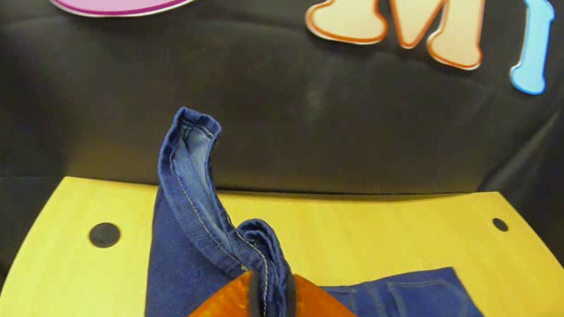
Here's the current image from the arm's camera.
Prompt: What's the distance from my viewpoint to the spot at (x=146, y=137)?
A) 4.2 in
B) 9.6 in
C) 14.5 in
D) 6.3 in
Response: C

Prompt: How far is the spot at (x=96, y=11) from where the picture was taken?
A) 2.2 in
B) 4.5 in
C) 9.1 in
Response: C

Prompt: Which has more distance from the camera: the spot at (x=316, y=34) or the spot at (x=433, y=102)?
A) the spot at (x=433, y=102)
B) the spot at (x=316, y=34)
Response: A

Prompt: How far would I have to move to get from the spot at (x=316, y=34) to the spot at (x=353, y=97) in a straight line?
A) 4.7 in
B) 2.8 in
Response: A

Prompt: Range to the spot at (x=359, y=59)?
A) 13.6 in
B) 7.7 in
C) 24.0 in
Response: A

